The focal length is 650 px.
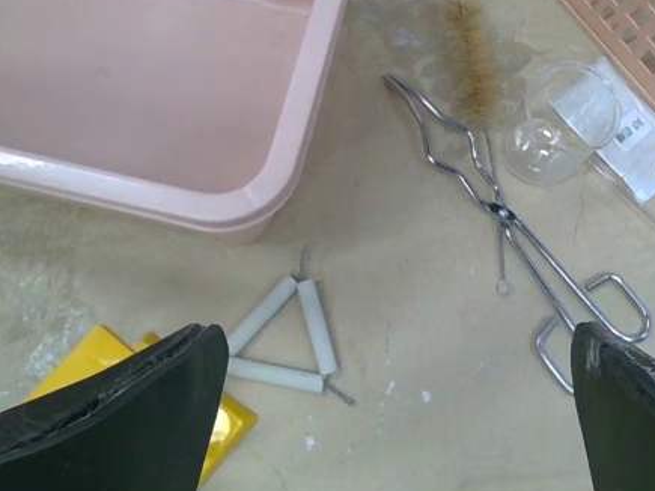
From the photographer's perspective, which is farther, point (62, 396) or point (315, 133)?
point (315, 133)

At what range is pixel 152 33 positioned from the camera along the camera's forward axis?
1.397 feet

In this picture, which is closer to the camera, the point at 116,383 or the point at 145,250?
the point at 116,383

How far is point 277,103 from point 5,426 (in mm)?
344

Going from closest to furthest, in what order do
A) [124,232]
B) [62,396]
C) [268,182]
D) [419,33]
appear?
[62,396], [268,182], [124,232], [419,33]

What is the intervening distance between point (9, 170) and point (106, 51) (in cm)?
19.2

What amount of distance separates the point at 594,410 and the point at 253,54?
0.353m

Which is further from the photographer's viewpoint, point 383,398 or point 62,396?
point 383,398

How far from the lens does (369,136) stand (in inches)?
16.40

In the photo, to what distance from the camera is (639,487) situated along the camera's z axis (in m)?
0.096

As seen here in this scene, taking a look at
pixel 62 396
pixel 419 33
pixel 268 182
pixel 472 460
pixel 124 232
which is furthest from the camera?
pixel 419 33

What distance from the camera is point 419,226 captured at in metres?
0.403

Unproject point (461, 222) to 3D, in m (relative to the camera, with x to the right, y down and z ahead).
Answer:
(0.086, -0.015, 0.404)

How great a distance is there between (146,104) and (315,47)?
7.07 inches

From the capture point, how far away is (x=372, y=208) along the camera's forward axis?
405mm

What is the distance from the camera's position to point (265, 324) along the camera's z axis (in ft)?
1.260

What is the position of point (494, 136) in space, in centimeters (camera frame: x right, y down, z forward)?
(11.1, -7.3, 41.7)

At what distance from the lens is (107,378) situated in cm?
11.1

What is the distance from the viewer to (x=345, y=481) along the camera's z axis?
0.369 m

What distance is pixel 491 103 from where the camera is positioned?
42.3cm

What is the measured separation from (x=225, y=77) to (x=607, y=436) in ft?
1.172

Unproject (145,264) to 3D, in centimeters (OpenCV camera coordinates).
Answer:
(-10.3, 1.0, 39.5)

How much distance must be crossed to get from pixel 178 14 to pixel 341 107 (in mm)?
119
